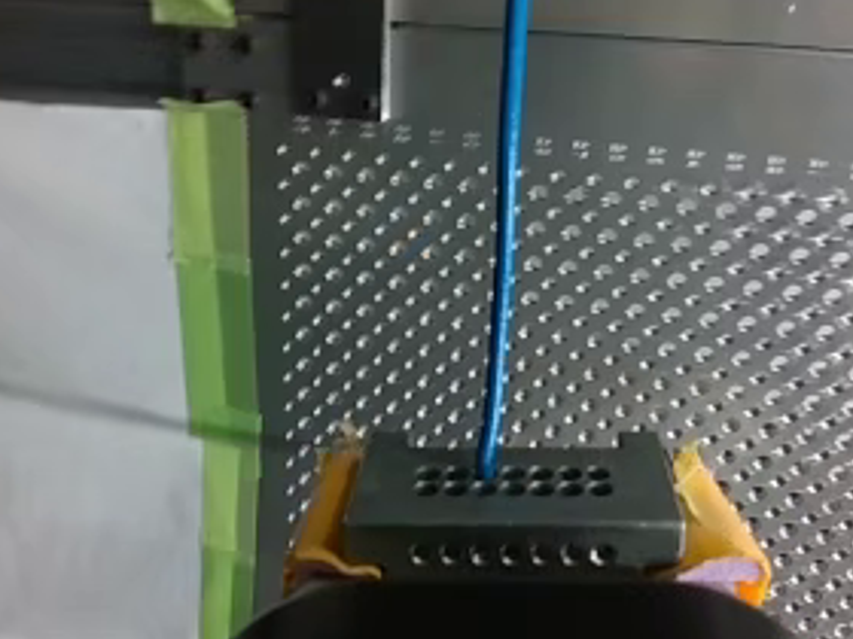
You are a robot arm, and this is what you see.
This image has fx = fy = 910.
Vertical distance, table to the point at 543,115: 0.000 m
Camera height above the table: 0.491 m
